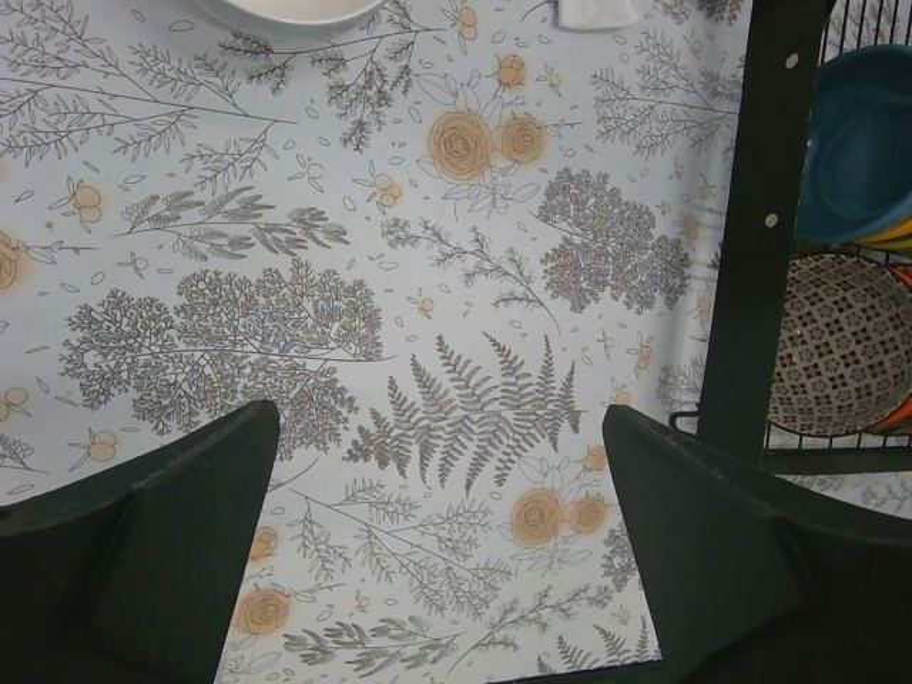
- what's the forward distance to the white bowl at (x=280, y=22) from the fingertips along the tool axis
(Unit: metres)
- 0.220 metres
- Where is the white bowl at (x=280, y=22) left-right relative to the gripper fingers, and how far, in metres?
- 0.082 metres to the left
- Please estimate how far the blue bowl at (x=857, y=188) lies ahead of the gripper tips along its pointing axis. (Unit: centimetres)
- 23.0 centimetres
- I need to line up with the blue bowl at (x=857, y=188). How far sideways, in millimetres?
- 269 millimetres to the right
